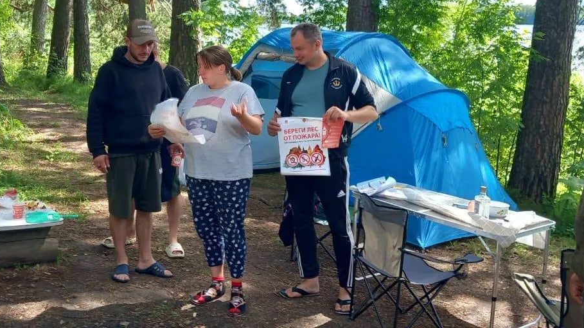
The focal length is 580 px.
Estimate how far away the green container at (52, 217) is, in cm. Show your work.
Opposite edges: (25, 218), (78, 214)
True size ≈ 36.6 cm
Apparent size = sqrt((78 - 25)^2 + (218 - 214)^2) = 53 px
Depth = focal length * true size / apparent size = 580 * 36.6 / 53 = 400.5 cm
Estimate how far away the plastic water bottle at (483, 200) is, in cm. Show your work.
Opposite edges: (482, 185), (482, 217)
True size ≈ 20.4 cm
Apparent size = 217 - 185 = 32 px
Depth = focal length * true size / apparent size = 580 * 20.4 / 32 = 369.8 cm
